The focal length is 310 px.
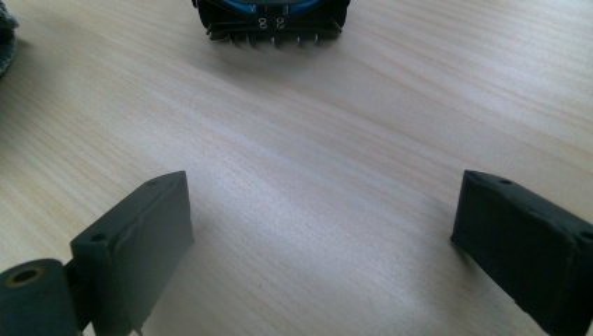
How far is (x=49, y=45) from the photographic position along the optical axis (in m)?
0.170

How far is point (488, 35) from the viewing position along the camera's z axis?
16.0 centimetres

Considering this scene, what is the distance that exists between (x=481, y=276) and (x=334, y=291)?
0.053m

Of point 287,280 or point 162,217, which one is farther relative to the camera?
point 287,280

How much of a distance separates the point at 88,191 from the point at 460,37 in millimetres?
195

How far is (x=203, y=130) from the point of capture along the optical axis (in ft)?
0.459

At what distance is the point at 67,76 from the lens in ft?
0.520

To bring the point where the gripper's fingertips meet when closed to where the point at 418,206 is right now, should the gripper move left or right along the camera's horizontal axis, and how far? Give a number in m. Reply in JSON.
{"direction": "right", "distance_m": 0.040}

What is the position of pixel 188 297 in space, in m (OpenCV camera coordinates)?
(-0.038, 0.046, 0.108)

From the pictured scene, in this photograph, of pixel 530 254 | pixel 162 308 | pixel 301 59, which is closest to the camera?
pixel 530 254

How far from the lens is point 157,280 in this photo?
75 mm

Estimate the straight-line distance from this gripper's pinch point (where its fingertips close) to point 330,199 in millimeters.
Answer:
13

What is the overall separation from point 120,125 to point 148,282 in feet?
0.323

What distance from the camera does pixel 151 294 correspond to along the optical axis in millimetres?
73

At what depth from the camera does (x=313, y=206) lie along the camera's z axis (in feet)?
0.399

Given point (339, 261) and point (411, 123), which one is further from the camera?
point (411, 123)

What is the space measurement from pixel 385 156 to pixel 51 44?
192 millimetres

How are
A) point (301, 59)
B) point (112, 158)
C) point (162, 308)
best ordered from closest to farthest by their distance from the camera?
point (162, 308) → point (112, 158) → point (301, 59)

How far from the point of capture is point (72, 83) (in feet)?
0.512

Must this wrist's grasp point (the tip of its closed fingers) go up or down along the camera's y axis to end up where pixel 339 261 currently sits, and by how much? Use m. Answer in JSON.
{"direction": "down", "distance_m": 0.028}

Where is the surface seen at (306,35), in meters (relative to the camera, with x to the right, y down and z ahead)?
(0.006, -0.069, 0.159)

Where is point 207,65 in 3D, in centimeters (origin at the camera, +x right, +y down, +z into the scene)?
(-4.6, -5.3, 15.8)

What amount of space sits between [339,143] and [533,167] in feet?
0.265

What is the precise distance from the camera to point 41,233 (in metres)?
0.121

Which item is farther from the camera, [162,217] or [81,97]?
[81,97]

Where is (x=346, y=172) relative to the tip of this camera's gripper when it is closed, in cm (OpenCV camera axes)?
(1.2, -0.4, 1.5)

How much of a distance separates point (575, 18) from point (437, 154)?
0.121 metres
